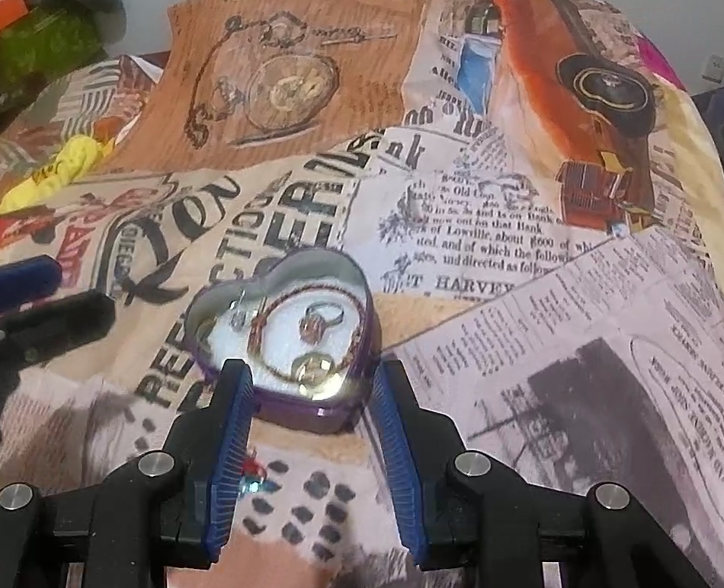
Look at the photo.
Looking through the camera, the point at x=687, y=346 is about 22.3cm away.
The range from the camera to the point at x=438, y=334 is 25.8cm.
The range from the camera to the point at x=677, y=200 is 43.3cm.
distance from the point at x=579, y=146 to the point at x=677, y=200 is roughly 13.4cm
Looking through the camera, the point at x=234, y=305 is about 25.2cm away.
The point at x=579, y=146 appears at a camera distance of 49.2cm.
